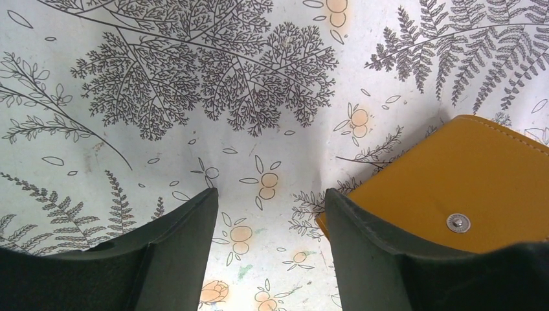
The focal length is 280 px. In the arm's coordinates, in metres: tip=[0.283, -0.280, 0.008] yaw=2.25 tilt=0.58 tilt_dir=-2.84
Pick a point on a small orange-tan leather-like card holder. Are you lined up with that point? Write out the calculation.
Small orange-tan leather-like card holder: at (471, 175)
Where the gripper would land: (268, 187)
Offset right in the image ~ 0.092 m
Offset up in the image ~ 0.016 m
Image right, in the arm's axes = (cos(yaw), sin(yaw)) = (cos(2.25), sin(2.25)) = (-0.628, 0.778)
Image up, in the arm's axes = (-sin(yaw), cos(yaw)) = (-0.778, -0.628)
Move = offset right * image right + offset up * image up = 0.092 * (-0.628, 0.778) + 0.016 * (-0.778, -0.628) = (-0.070, 0.062) m
Goal = tip + move = (0.283, -0.280) + (-0.070, 0.062) = (0.213, -0.218) m
Length of the move = sqrt((-0.070)**2 + 0.062**2) = 0.094 m
Lined up (within 0.02 m)? 0.094 >= 0.02, so no
